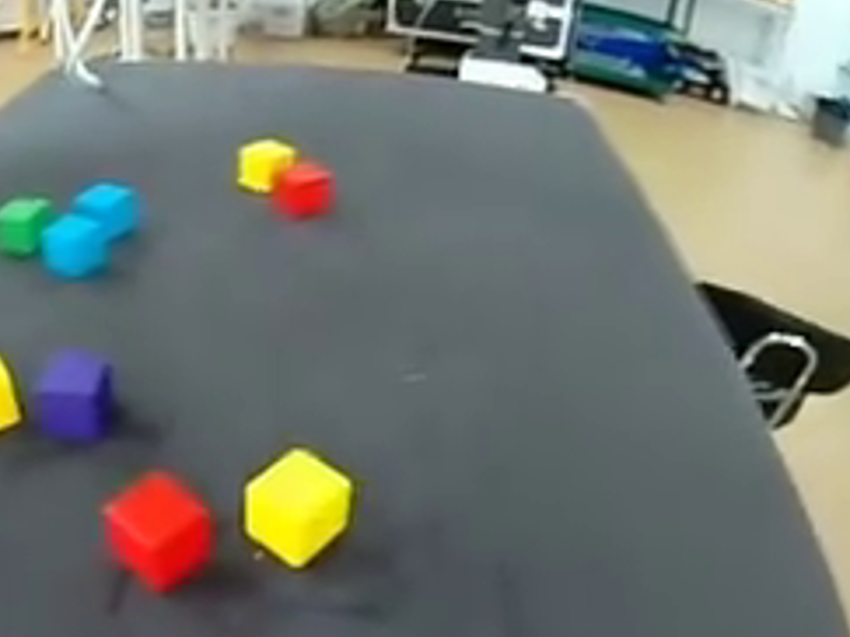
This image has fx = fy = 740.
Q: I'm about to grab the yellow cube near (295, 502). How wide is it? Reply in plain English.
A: Width-wise, the yellow cube near (295, 502) comes in at 4.1 centimetres.
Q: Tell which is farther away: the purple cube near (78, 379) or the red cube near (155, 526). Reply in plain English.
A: Measured from the camera, the farther of the purple cube near (78, 379) and the red cube near (155, 526) is the purple cube.
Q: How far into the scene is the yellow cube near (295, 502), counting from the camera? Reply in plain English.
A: The distance between the camera and the yellow cube near (295, 502) comes out to 29.5 centimetres.
